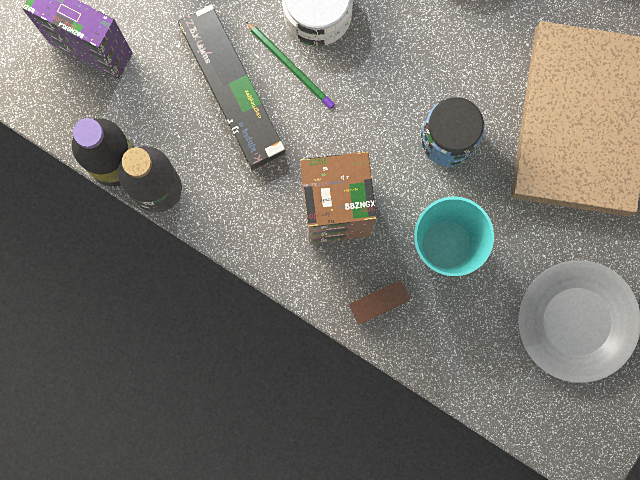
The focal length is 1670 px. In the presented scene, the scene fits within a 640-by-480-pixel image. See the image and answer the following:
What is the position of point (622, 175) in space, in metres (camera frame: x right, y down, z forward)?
(0.352, -0.075, 1.942)

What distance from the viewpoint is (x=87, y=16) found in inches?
71.41

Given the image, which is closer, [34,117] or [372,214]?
[372,214]

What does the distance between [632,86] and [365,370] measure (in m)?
0.885

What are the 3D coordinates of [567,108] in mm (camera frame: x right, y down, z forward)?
(289, -154, 1948)

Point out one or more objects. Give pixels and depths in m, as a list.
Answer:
- cup [454, 236]: 1.977 m
- bottle [100, 148]: 1.794 m

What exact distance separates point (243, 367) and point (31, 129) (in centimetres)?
80.6

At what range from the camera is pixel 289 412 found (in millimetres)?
2683

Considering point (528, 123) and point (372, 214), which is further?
point (528, 123)

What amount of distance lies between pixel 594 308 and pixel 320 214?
15.37 inches

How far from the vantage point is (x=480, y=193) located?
198.6 cm

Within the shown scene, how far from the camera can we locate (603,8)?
2.006 m

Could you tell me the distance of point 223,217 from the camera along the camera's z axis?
1.983 m

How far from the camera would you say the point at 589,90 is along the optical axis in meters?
1.950

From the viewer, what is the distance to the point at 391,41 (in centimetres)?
200.2

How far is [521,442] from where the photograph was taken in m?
1.960

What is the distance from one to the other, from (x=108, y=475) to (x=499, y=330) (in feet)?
3.058
